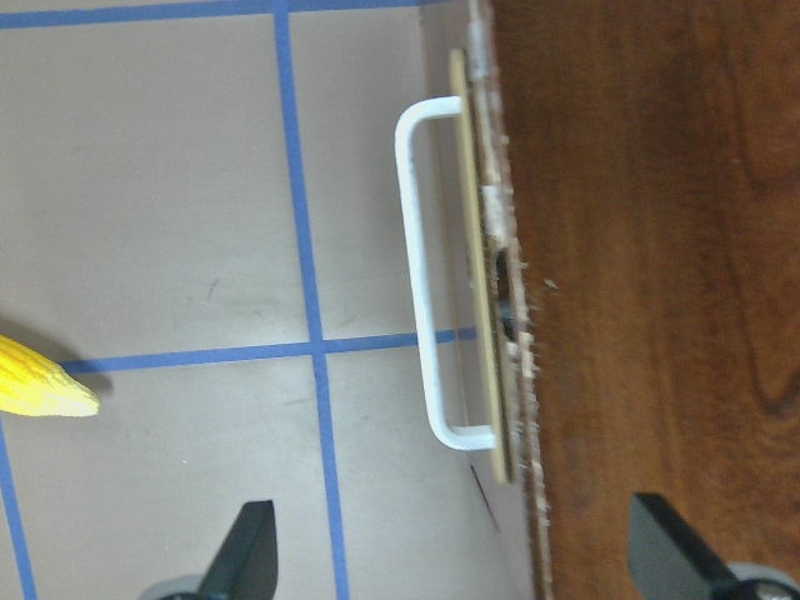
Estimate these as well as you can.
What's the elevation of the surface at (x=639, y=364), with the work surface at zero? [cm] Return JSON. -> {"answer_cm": 19.5}
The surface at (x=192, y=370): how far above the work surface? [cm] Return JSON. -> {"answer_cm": 0.0}
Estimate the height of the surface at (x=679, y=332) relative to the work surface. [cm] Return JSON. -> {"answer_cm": 19.5}
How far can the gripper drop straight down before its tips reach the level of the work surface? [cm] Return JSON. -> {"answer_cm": 26.4}
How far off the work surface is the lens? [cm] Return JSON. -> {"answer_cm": 41.1}
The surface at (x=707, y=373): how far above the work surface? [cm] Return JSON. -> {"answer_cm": 19.5}
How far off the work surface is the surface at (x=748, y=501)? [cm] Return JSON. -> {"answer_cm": 19.7}
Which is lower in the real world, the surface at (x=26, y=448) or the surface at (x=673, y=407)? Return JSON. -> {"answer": "surface at (x=26, y=448)"}
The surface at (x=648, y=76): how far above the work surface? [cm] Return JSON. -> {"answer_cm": 19.1}
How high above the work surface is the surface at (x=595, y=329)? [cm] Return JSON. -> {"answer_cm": 19.5}
